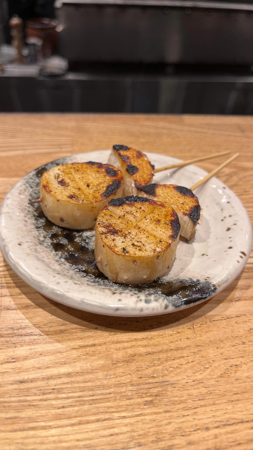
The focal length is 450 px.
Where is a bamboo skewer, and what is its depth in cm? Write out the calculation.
Location: (190, 161)
Edges: (153, 171), (229, 151)
Size in pixels = sqrt((229 - 153)**2 + (171 - 151)**2) = 79 px
Actual size ~ 5.5 cm
Depth = focal length * actual size / size in pixels = 450 * 5.5 / 79 = 31.3 cm
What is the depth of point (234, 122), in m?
0.439
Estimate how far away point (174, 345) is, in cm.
22.3
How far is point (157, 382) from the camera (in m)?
0.208
